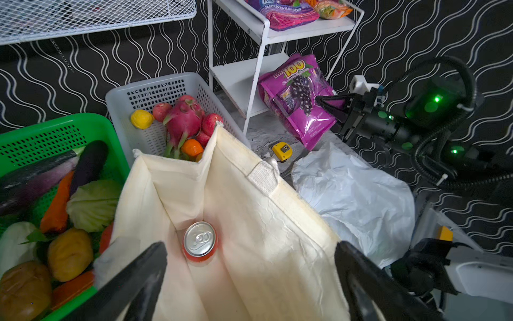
**Question:** Reading the photo left to right like a line of English text, do you come to the pale green cabbage before or after the photo's centre?
Options: after | before
**Answer:** before

**Question:** On which side of the pale green cabbage, left or right as the camera sees it, should a brace go so it doesn't tip when the gripper pulls it sideways?
Options: right | left
**Answer:** right

